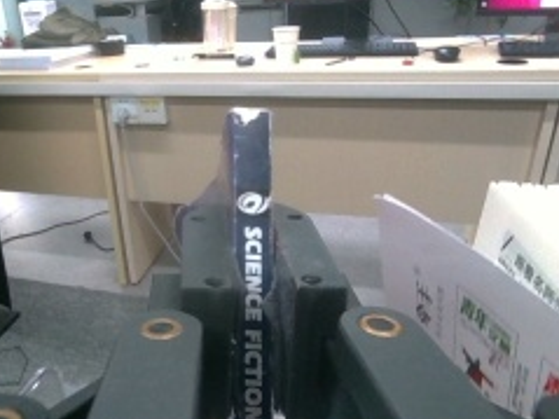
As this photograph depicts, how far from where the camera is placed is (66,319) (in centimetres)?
154.0

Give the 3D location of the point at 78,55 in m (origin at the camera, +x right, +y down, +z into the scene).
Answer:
(-0.666, -0.514, 1.604)

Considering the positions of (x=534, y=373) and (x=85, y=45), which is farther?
(x=85, y=45)

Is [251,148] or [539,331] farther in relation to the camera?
[539,331]

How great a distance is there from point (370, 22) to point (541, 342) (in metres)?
1.83

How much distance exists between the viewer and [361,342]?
70 mm

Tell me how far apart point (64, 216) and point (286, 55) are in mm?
1314

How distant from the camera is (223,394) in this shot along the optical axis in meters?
0.08

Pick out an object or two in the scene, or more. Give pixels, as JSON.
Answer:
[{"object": "thin dark magazine", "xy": [246, 282]}]

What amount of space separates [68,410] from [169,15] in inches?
186.20

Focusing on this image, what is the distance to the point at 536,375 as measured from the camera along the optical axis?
0.14 meters

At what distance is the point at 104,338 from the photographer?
146.7cm

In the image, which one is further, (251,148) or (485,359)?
(485,359)

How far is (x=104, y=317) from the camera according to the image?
155.9 cm

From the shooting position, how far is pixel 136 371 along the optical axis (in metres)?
0.06

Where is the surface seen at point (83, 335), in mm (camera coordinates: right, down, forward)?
(-598, 387, 1475)

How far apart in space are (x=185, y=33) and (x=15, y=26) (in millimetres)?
1563

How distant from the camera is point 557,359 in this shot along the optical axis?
12.9cm
